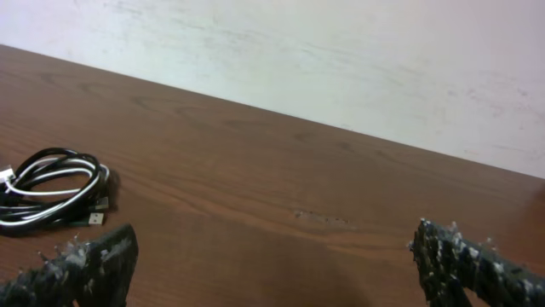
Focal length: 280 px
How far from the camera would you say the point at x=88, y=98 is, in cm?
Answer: 50.3 cm
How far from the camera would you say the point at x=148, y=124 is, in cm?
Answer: 46.8 cm
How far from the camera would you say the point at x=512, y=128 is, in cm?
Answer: 54.3 cm
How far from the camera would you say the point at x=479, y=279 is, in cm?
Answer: 6.5 cm
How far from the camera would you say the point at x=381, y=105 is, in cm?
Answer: 56.4 cm
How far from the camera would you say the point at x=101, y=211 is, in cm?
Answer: 29.2 cm
